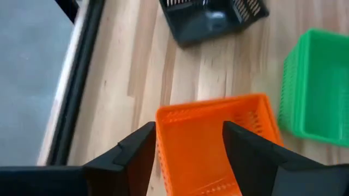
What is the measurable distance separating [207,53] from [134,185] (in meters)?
0.27

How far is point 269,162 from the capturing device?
6.1 centimetres

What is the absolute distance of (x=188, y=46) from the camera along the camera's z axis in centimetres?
30.6

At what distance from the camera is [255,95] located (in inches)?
8.58

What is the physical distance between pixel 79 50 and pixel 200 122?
8.91 inches

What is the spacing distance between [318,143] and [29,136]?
1432mm

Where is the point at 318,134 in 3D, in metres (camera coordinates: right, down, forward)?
(0.228, 0.056, 0.279)

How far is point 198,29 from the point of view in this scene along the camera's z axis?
312 millimetres

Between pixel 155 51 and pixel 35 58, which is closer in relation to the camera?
pixel 155 51

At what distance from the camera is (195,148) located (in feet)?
0.87

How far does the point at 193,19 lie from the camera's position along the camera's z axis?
12.45 inches

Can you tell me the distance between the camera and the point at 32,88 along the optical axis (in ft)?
3.85

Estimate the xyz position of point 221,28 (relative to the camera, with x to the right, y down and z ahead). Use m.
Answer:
(0.076, -0.115, 0.288)

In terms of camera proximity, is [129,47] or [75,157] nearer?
[75,157]

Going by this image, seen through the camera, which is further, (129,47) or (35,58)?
(35,58)

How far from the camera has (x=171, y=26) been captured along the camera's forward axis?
291mm

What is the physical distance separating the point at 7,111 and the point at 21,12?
2.434 ft
